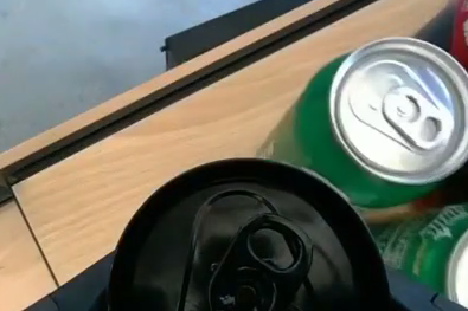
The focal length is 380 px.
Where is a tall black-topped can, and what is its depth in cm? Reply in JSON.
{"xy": [249, 300], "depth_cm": 7.4}
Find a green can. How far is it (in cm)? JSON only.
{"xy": [418, 240], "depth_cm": 14.4}
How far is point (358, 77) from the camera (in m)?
0.138
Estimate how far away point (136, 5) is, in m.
1.201
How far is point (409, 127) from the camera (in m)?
0.136
